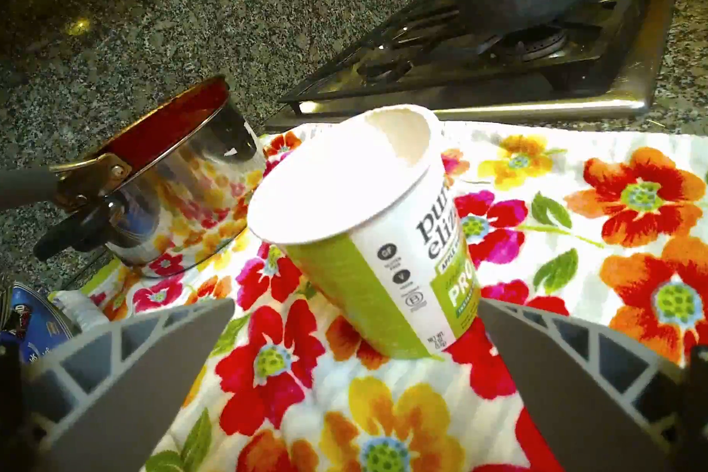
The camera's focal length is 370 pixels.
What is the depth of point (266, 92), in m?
0.66
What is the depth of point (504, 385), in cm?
14.4
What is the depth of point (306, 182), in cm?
17.7
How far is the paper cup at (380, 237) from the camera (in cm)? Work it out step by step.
True size: about 6.5 cm
Opposite edges: (325, 295), (443, 172)
Size in the image = sqrt((443 - 325)^2 + (295 - 172)^2) = 170 px
Depth = focal length * true size / size in the image = 370 * 6.5 / 170 = 14.1 cm
